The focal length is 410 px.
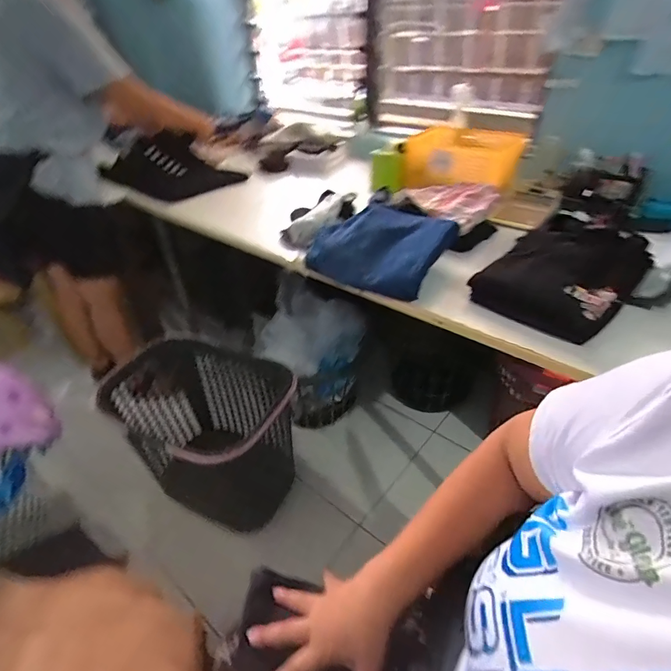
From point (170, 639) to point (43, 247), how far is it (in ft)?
3.919

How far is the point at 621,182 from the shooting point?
0.917 meters

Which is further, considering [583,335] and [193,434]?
[193,434]

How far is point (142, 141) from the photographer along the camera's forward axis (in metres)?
1.303

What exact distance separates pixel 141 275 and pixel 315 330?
62.2 cm

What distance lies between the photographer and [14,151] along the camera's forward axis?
104.3cm

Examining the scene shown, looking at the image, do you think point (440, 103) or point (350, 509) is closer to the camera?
point (350, 509)

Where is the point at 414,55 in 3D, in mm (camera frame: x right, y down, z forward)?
(271, -962, 1406)

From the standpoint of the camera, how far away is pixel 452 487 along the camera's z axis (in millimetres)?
445

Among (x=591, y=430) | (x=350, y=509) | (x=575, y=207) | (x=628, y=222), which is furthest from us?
(x=350, y=509)

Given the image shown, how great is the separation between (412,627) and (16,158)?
1366mm

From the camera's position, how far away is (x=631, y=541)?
21.7 cm

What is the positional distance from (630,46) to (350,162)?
28.92 inches

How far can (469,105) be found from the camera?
4.234 feet

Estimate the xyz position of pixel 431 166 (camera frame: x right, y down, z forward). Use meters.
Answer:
(0.237, -0.415, 1.005)

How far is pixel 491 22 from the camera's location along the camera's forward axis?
41.77 inches

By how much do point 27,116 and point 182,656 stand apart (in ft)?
3.886

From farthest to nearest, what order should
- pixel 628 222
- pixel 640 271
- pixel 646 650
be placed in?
pixel 628 222, pixel 640 271, pixel 646 650

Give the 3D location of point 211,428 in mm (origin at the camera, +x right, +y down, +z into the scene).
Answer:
(-392, 293, 1287)

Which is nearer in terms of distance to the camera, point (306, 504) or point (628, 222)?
point (628, 222)

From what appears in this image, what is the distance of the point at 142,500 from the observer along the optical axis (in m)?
1.273

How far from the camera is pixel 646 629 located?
0.625 feet

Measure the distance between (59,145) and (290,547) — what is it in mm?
1180
